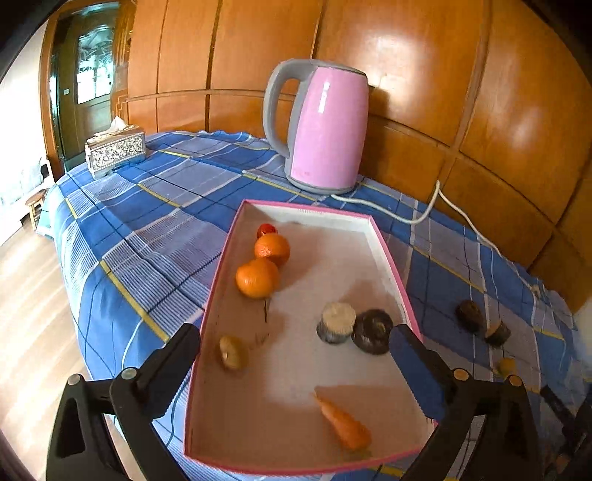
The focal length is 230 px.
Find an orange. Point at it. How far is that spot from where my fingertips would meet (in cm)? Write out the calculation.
Where the fingertips would meet: pixel (293, 317), depth ≈ 13.1 cm
Orange: pixel (258, 278), depth ≈ 20.4 cm
Forward = object depth - fingertip depth = 20.4 - 13.1 = 7.3 cm
Right of the fingertips ≈ -3.3 cm
Down from the fingertips ≈ -1.7 cm
Distance = √(forward² + right² + down²) = √(7.3² + (-3.3)² + (-1.7)²) = 8.2 cm
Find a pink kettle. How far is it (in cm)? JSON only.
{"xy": [321, 152], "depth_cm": 36.1}
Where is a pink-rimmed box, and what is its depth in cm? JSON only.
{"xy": [258, 420], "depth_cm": 13.9}
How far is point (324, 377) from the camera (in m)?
0.173
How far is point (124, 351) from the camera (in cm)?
16.8
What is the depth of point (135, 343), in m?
0.169
